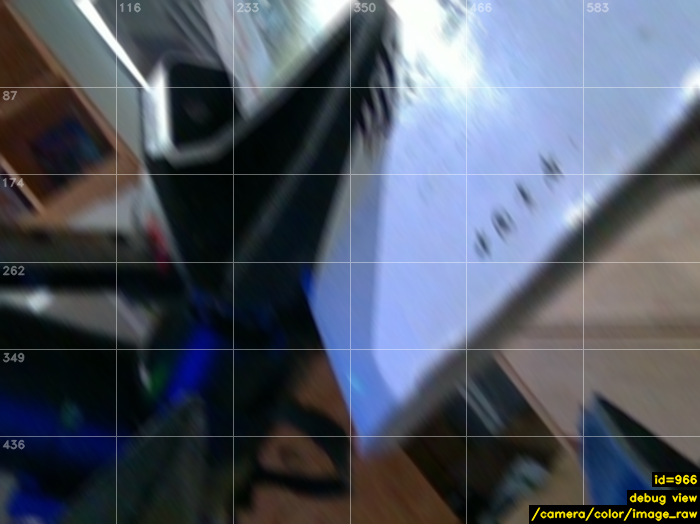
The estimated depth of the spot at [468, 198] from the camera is 134 millimeters.
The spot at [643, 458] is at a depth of 87 millimeters.
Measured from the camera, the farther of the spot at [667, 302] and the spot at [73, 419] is the spot at [667, 302].
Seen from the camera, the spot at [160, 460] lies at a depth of 87 millimeters.
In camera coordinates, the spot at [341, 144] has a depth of 172 millimeters.
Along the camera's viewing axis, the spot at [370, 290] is 159 millimeters out.
